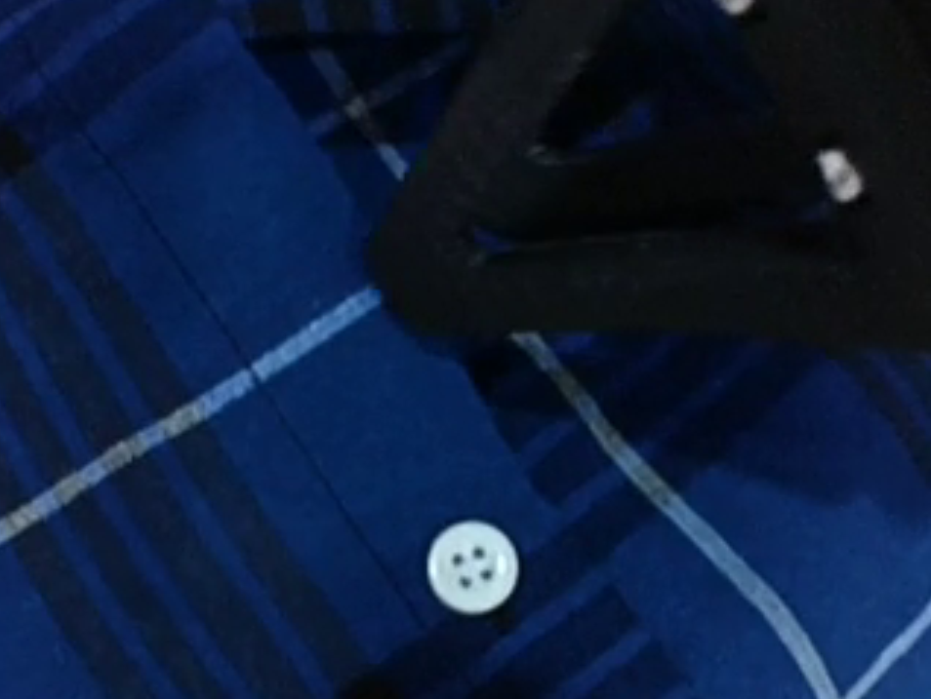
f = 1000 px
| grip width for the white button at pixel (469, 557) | 1.2 centimeters. |
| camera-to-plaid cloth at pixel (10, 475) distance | 12.9 centimeters. |
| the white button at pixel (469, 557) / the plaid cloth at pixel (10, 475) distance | 6.5 centimeters. |
